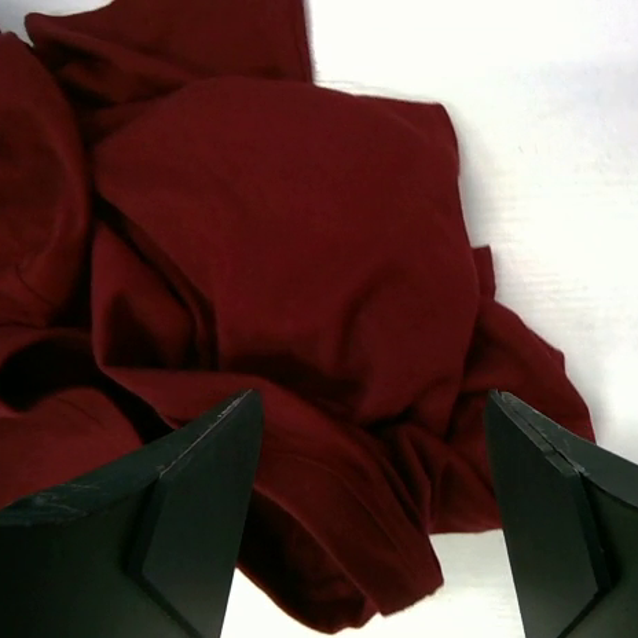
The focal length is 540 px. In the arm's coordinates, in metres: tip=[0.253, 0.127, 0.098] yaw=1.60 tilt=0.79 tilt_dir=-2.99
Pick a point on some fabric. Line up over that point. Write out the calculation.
Fabric: pixel (178, 226)
Spot straight below the gripper: (388, 376)
Offset right in the picture ≈ -0.079 m
Offset up in the picture ≈ 0.055 m
Picture right, in the arm's axes = (cos(yaw), sin(yaw)) = (cos(1.60), sin(1.60)) = (-0.029, 1.000)
Picture up, in the arm's axes = (-sin(yaw), cos(yaw)) = (-1.000, -0.029)
Move = offset right · picture right + offset up · picture up = -0.079 · (-0.029, 1.000) + 0.055 · (-1.000, -0.029) = (-0.053, -0.081) m
Goal = tip + move = (0.253, 0.127) + (-0.053, -0.081) = (0.200, 0.046) m
Length of the move = √((-0.053)² + (-0.081)²) = 0.097 m
Already lined up (within 0.02 m)? 0.097 ≥ 0.02, so no
